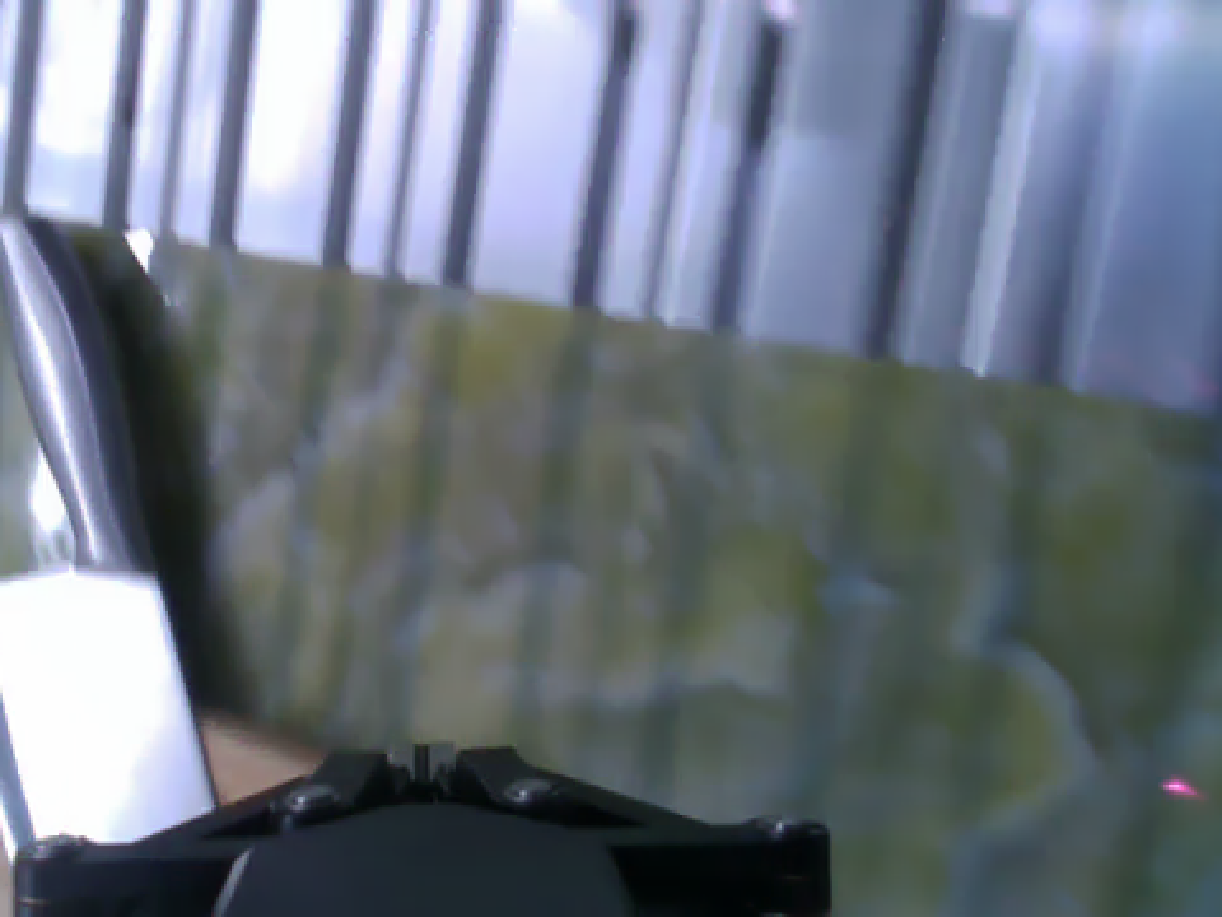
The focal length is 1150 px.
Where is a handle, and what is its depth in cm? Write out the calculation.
Pixel: (59, 329)
Opposite edges: (32, 216), (113, 569)
Apparent span = √((113 - 32)² + (569 - 216)²) = 362 px
True span ≈ 11.3 cm
Distance from the camera = focal length · true span / apparent span = 1150 · 11.3 / 362 = 35.9 cm
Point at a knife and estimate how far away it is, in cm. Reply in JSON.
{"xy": [82, 709], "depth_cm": 37.1}
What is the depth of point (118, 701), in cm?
36.7
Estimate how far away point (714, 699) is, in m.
0.324
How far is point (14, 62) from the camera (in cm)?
38.9
